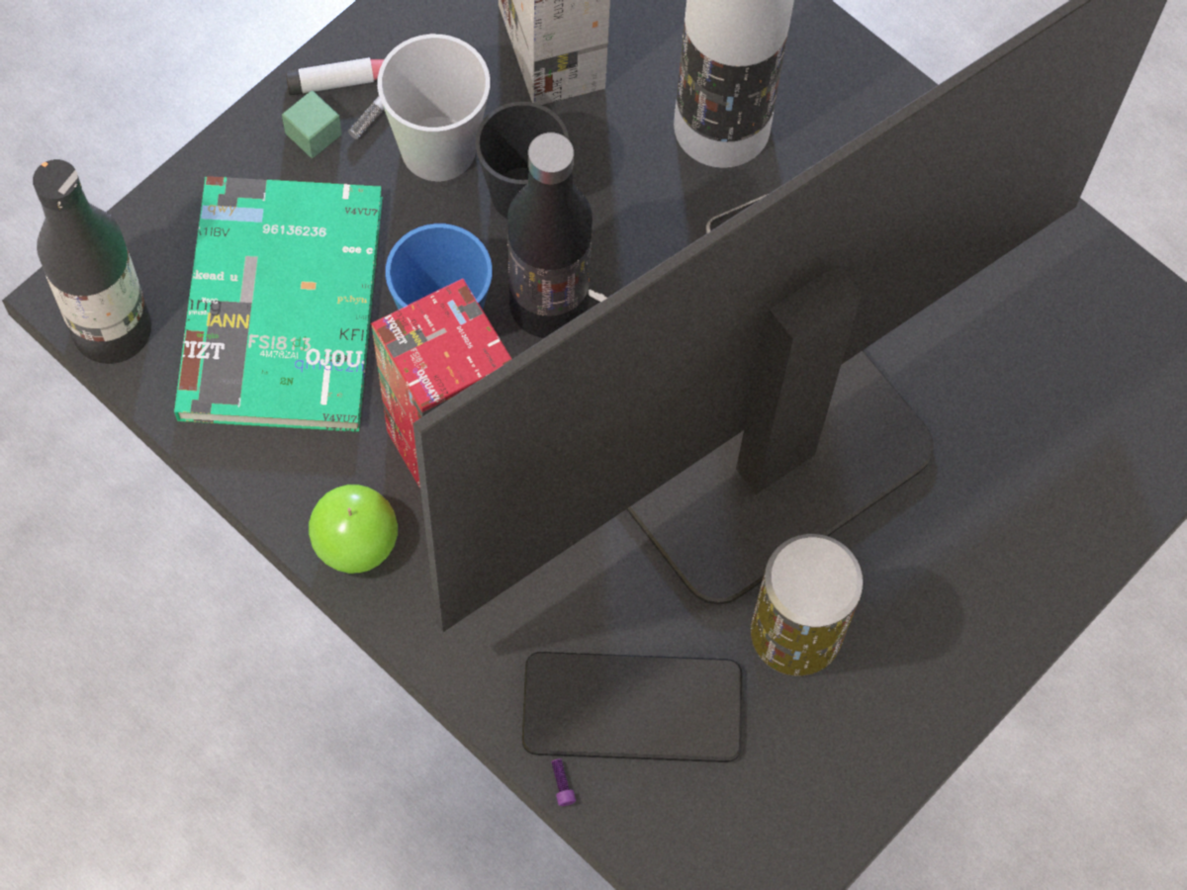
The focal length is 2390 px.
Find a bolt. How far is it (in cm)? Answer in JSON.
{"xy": [562, 784], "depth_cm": 166.7}
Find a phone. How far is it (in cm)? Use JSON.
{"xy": [632, 707], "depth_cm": 169.0}
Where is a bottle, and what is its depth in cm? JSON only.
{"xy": [549, 241], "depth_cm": 167.1}
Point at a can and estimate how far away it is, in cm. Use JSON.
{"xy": [805, 604], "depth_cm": 160.3}
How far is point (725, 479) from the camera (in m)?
1.757
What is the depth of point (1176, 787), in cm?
259.7
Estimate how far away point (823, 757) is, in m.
1.688
